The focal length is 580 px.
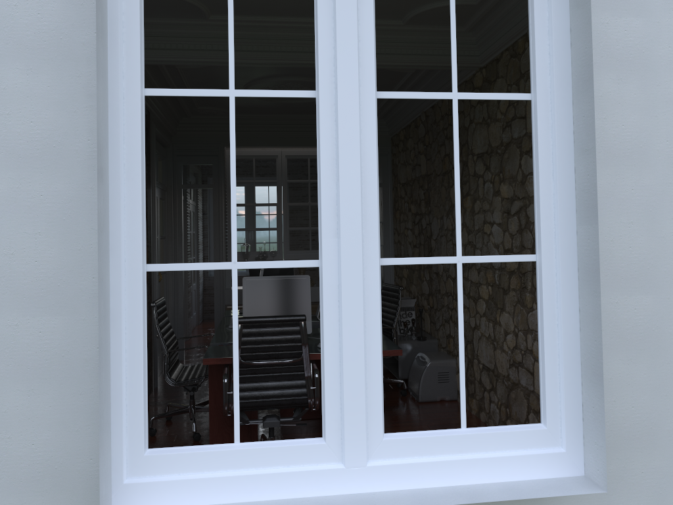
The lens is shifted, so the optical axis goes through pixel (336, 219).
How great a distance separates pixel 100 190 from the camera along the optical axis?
1.66m

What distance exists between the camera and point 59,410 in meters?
1.85

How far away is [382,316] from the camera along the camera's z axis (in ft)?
18.3

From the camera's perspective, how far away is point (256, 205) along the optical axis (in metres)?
7.73

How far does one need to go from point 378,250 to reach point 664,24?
1.39 m

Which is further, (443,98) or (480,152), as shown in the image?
(480,152)

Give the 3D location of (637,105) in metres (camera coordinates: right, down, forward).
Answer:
(1.11, -0.42, 2.14)

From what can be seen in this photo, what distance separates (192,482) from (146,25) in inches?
128

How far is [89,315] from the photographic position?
1865 millimetres

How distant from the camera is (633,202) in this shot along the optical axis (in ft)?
6.96

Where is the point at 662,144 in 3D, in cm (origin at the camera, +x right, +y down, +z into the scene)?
(120, -28, 215)

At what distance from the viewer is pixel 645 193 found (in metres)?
2.13

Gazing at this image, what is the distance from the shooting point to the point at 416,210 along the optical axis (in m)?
6.49

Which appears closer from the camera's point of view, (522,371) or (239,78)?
(522,371)

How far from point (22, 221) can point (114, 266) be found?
372 mm

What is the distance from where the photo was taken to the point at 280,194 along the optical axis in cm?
777

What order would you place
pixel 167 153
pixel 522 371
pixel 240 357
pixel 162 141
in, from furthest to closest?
pixel 167 153 > pixel 162 141 > pixel 522 371 > pixel 240 357

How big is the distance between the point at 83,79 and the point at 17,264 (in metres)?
0.63

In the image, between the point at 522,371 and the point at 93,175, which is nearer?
the point at 93,175

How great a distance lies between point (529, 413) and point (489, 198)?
1.56m

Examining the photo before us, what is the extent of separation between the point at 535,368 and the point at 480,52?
7.66ft

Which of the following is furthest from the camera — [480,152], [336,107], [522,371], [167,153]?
[167,153]

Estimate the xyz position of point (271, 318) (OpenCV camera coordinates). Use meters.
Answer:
(-0.39, 0.59, 3.47)
